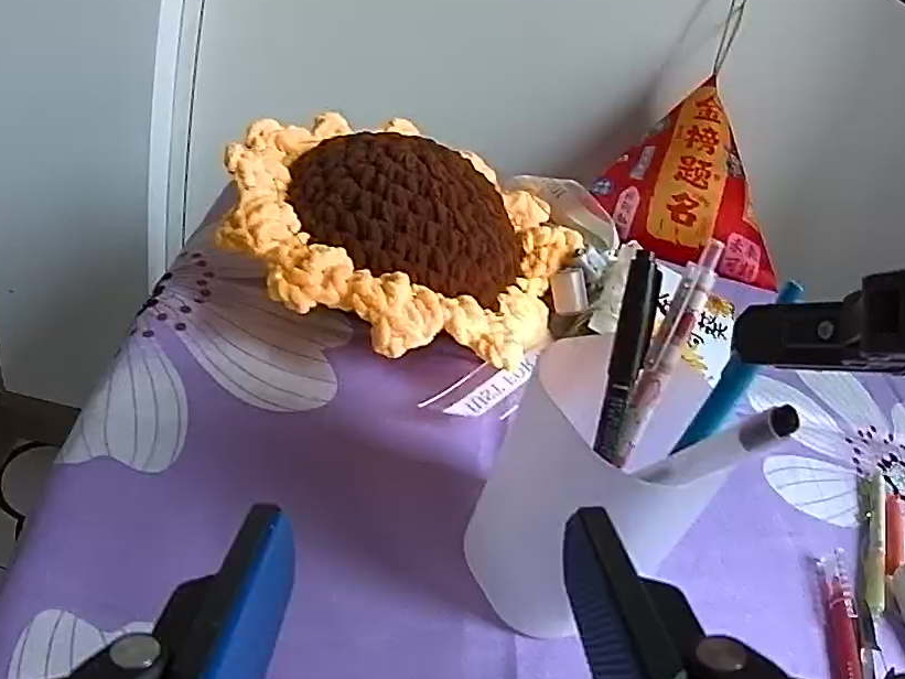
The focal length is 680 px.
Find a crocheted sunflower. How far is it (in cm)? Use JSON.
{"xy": [388, 226], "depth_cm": 32.6}
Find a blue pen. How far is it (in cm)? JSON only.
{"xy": [737, 375], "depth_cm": 20.2}
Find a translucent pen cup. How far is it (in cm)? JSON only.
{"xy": [547, 470], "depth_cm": 20.4}
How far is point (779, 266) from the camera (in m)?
0.763
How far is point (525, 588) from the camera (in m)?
0.228
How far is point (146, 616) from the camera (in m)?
0.205
